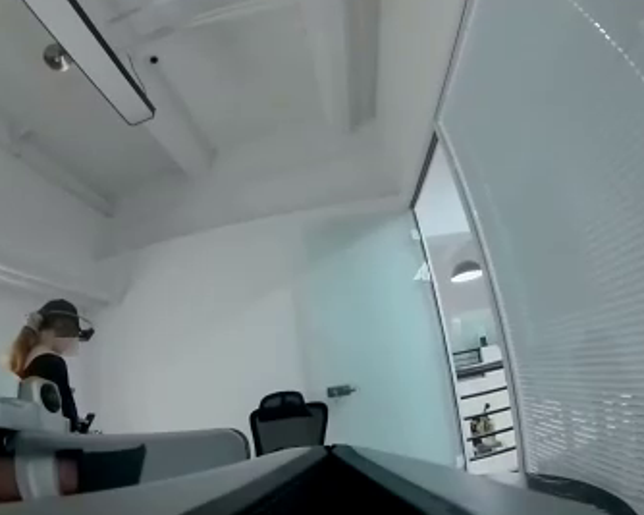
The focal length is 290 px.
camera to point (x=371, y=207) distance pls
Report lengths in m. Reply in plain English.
The z-distance from the camera to point (x=371, y=207) is 2.46 meters.

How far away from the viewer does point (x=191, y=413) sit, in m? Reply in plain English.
The estimated depth of point (x=191, y=413) from the camera is 1.98 meters.

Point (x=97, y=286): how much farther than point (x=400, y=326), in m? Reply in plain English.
The depth of point (x=97, y=286) exceeds that of point (x=400, y=326) by 0.37 meters.

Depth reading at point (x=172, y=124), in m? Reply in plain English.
By my estimate, point (x=172, y=124) is 2.33 meters from the camera.

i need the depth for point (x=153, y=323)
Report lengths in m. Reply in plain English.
By my estimate, point (x=153, y=323) is 2.30 meters from the camera.

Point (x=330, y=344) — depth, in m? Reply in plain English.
The camera is separated from point (x=330, y=344) by 2.06 meters.

